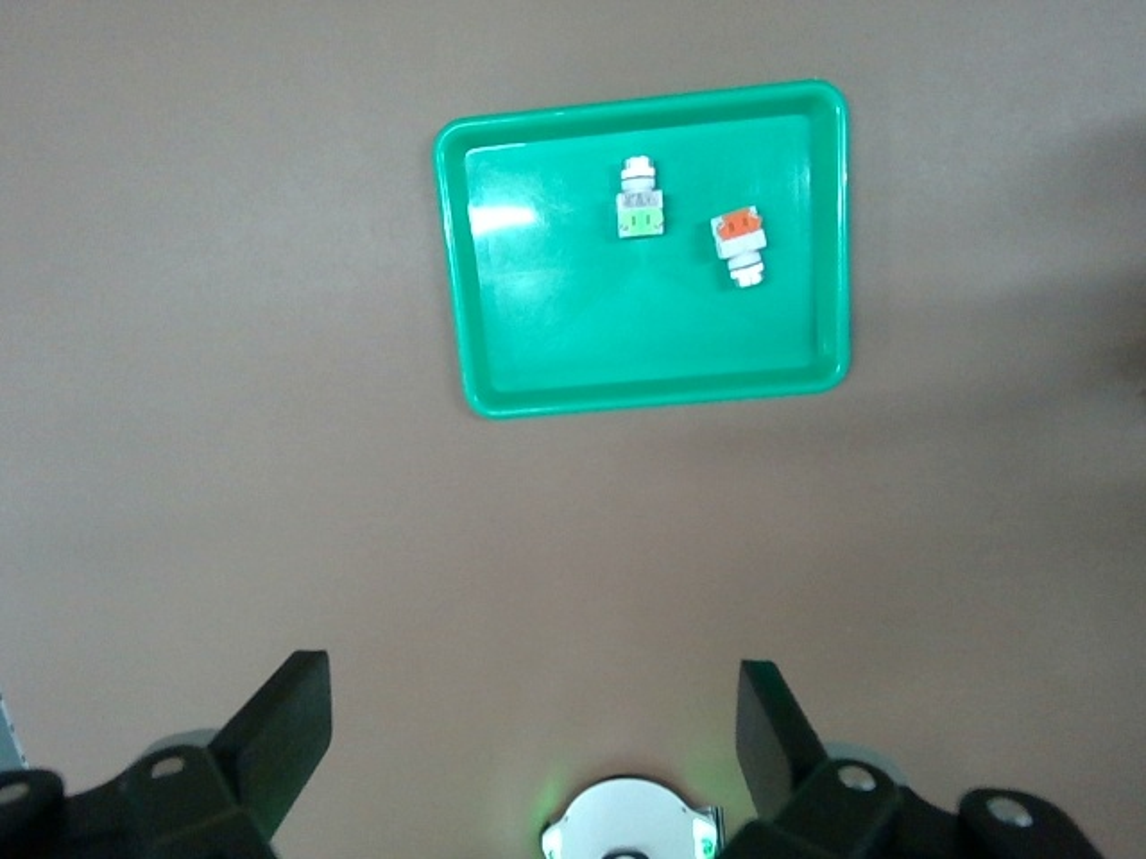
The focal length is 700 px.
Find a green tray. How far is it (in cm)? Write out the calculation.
Location: (573, 340)
Opposite edges: (449, 276), (850, 232)
Size in the image = √((850 - 449)² + (276 - 232)²) = 403 px
Actual size ≈ 33.7 cm
Depth = focal length · actual size / size in the image = 700 · 33.7 / 403 = 58.5 cm
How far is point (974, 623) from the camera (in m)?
0.676
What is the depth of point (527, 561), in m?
0.677
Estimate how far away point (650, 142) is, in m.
0.582
